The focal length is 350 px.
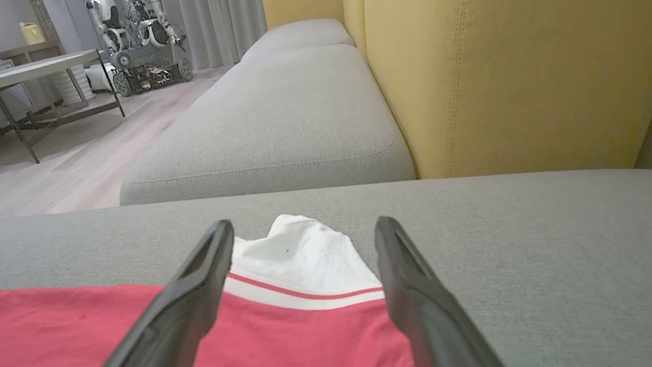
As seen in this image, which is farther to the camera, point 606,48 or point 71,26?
point 71,26

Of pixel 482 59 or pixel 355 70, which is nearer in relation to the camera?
pixel 482 59

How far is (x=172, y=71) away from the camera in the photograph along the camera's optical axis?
3.17 metres

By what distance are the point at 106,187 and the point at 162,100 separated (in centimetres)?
147.7

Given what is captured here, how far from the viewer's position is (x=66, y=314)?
0.28 m

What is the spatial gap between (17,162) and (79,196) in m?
0.94

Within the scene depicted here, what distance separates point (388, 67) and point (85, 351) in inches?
32.17

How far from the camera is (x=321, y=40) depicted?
1.68 m

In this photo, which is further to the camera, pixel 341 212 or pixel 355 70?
pixel 355 70

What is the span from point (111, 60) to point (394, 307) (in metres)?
3.72

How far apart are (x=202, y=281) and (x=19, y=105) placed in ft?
10.68

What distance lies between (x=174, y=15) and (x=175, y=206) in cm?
373.8

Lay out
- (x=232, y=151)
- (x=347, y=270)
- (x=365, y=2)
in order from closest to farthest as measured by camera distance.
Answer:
(x=347, y=270) < (x=232, y=151) < (x=365, y=2)

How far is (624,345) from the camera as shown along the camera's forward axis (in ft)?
0.71

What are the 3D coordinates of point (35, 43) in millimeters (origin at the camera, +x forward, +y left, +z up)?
(2561, 2260, 1101)

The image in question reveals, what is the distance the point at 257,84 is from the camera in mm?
971

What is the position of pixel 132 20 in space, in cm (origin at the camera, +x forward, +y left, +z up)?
(315.9, 179.7, 151.3)

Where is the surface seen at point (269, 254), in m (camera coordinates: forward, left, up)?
(0.288, 0.048, -0.060)

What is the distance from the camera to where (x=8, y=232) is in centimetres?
44.0

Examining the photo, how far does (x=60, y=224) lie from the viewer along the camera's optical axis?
0.44m

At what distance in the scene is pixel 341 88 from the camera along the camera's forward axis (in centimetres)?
88.1

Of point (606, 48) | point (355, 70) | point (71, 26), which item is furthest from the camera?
point (71, 26)

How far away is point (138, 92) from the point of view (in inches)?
121.00
